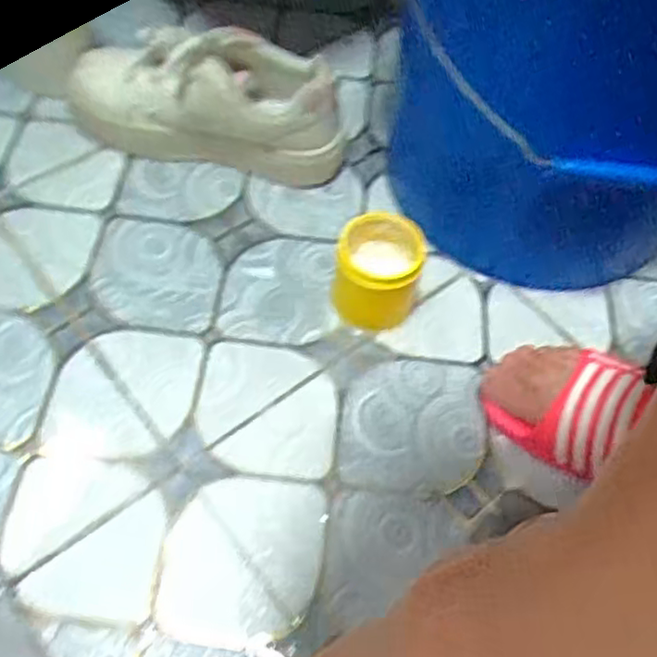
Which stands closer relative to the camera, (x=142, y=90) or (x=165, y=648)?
(x=165, y=648)

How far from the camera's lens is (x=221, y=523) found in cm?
44.6

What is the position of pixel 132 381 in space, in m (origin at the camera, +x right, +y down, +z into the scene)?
(-0.144, 0.039, 0.494)

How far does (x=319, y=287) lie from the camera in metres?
0.556

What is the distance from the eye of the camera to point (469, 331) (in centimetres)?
53.7

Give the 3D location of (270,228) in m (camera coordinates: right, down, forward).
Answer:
(-0.050, -0.087, 0.580)

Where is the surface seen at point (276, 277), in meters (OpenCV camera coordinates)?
(-0.043, -0.042, 0.557)

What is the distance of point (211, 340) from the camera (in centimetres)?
51.8

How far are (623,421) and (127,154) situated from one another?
1.556ft

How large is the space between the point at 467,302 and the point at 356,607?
25.4cm

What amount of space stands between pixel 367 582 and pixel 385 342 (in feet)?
0.597

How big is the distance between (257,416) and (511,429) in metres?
0.182

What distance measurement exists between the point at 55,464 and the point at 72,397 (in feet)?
0.166

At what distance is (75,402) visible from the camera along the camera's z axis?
487 mm

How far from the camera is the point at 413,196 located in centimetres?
58.9

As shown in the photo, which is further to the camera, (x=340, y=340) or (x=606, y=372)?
(x=340, y=340)

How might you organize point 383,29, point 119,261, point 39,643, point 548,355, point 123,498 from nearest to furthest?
point 39,643, point 123,498, point 548,355, point 119,261, point 383,29

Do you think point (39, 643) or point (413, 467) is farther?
point (413, 467)

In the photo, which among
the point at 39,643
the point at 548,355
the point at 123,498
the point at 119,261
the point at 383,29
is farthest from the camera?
the point at 383,29

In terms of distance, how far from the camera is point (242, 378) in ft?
1.648

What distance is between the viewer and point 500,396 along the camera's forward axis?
1.590ft

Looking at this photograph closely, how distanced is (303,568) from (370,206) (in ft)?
1.053

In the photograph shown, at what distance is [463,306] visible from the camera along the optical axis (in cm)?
54.8
